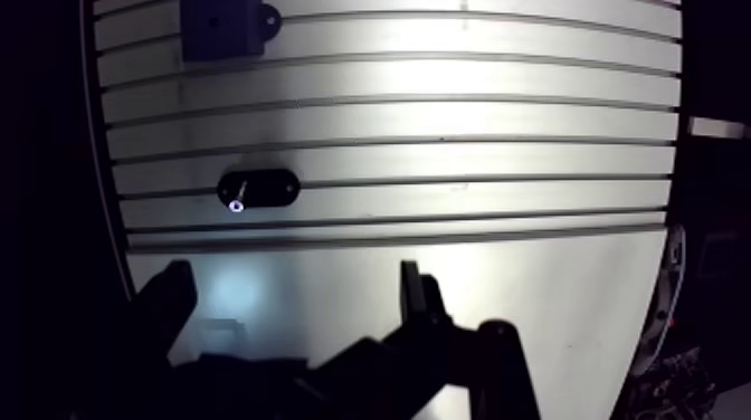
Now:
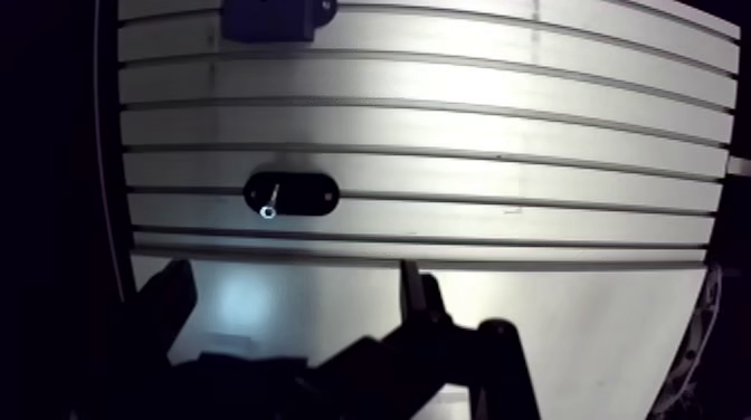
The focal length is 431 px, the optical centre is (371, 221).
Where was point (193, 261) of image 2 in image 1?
[181, 256]
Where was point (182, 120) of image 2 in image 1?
[160, 132]
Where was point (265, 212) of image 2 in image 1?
[234, 207]
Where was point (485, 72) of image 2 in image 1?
[421, 63]
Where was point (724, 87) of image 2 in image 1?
[668, 52]
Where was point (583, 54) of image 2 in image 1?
[515, 36]
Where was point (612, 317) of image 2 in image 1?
[574, 282]
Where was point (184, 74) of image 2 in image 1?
[158, 92]
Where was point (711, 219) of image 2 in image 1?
[667, 181]
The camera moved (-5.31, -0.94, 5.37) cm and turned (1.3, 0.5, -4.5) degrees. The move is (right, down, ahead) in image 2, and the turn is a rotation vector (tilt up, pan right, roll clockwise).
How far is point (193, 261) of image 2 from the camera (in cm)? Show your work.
Same point in image 1: (181, 256)
Lens distortion: too large to triangulate
Depth ≈ 47.9 cm
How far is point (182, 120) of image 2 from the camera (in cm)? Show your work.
Same point in image 1: (160, 132)
Lens distortion: too large to triangulate
Depth ≈ 43.3 cm
